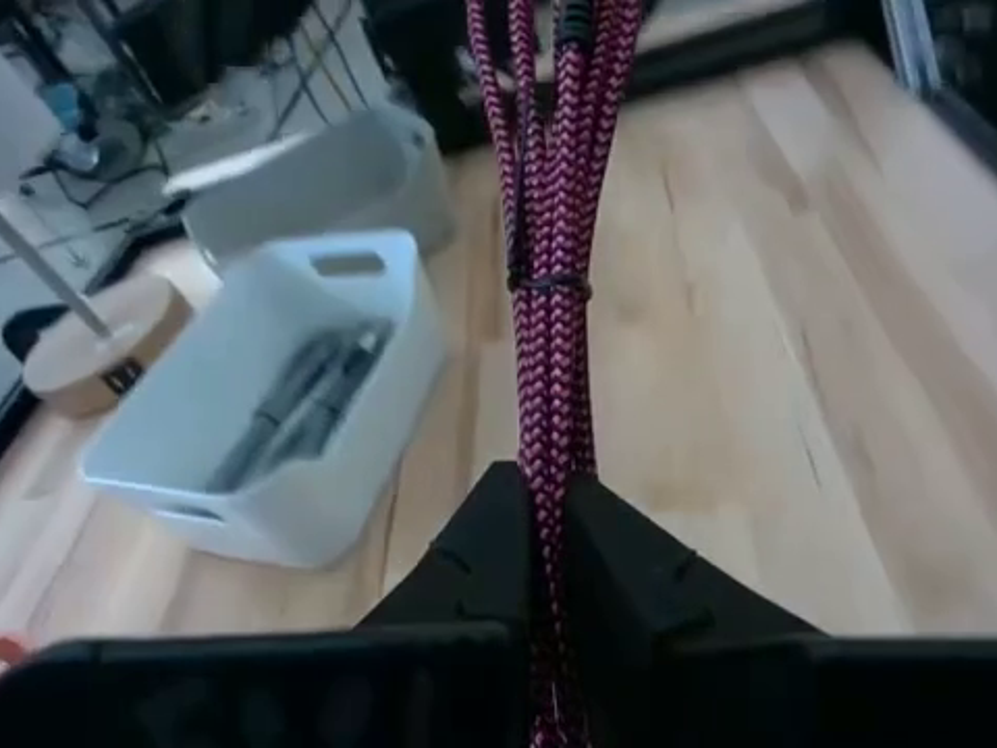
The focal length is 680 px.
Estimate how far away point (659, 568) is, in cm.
7.1
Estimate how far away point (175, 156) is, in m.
3.620
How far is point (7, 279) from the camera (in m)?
3.213
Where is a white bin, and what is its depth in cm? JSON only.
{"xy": [310, 283], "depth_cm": 45.9}
